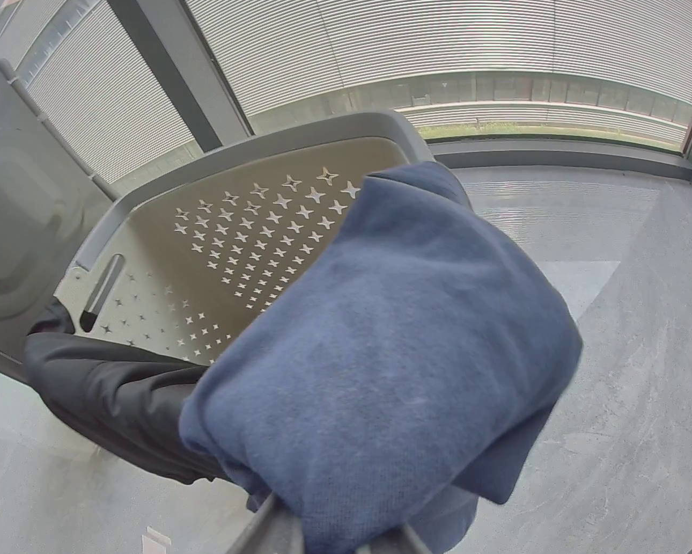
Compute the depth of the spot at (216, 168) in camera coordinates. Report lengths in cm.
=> 28.2 cm, roughly.
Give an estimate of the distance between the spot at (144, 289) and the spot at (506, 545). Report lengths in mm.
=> Straight line: 615 mm.
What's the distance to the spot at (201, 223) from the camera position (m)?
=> About 0.341 m from the camera.
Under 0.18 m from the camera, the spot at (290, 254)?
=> No
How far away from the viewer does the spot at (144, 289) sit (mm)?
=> 329 mm, roughly.
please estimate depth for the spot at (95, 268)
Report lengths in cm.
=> Around 26.5 cm.
